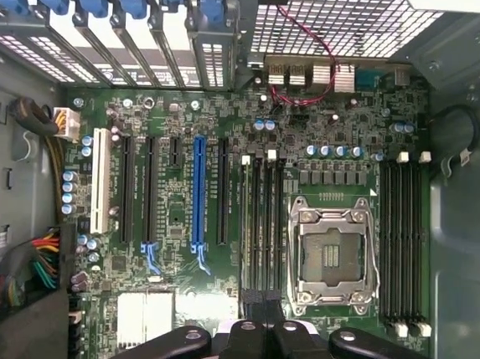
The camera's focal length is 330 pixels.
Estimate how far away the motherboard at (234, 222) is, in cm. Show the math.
Real span ≈ 30.7 cm
Edges: (77, 227), (428, 216)
Span in the image = √((428 − 77)² + (227 − 216)²) = 351 px
Distance = focal length × real span / span in the image = 330 × 30.7 / 351 = 28.9 cm
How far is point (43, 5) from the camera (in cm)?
17.6
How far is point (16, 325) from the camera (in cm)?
19.2
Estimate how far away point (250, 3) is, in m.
0.19
